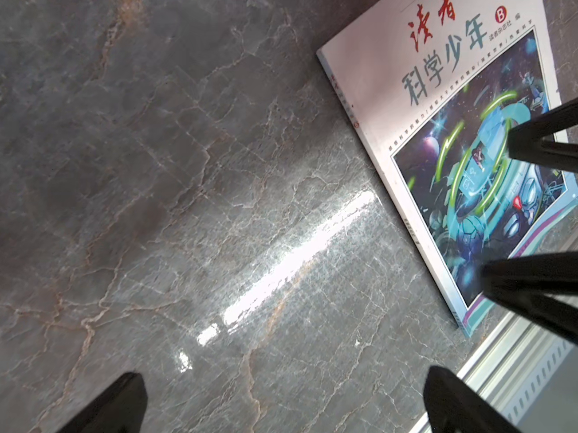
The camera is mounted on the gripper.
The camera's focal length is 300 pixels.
- whether the spot at (500, 396) is farther from the viewer than the magazine at (452, 112)
- Yes
- Q: distance between the magazine at (452, 112) and the spot at (289, 264)? Report lengths in mm.
- Estimated: 170 millimetres.
- the depth at the spot at (404, 396)? Report lengths in mm.
- Close to 260 millimetres.
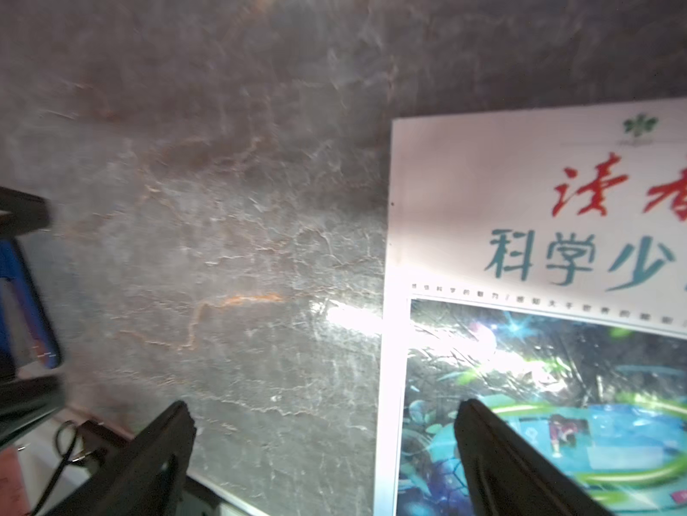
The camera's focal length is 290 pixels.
- whether the spot at (33, 37) is farther from the viewer than the magazine at (539, 223)
- Yes
- Q: distance between the spot at (601, 484) and the magazine at (539, 223)? Report lengths in mm.
- Estimated: 127 millimetres.
- the depth at the spot at (362, 433)? Report lengths in mm.
- Close to 201 millimetres.
